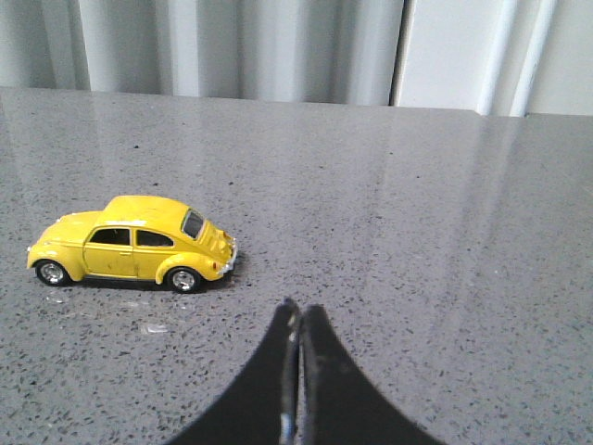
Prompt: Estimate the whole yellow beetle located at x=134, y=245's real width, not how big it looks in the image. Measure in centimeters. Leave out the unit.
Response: 4.6

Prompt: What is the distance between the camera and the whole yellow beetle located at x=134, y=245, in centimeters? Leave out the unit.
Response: 23.5

